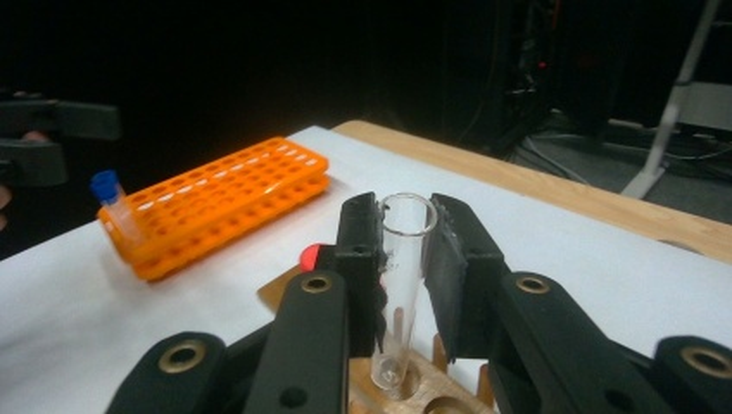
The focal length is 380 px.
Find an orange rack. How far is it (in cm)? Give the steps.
Pixel: (199, 209)
Edges: (117, 249), (317, 155)
Size in the image = √((317 - 117)² + (249 - 155)²) = 221 px
Actual size ≈ 23.7 cm
Distance from the camera = focal length × actual size / size in the image = 380 × 23.7 / 221 = 40.8 cm
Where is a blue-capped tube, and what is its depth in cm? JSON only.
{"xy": [106, 185], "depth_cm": 31.4}
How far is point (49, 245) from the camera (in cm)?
45.0
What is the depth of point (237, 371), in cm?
6.3
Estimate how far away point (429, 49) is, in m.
1.494
